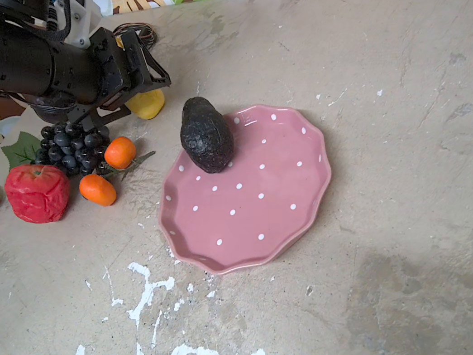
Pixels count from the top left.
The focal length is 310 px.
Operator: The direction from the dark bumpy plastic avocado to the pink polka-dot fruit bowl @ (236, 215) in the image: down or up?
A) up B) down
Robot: B)
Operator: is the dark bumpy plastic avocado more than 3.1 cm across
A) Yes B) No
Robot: A)
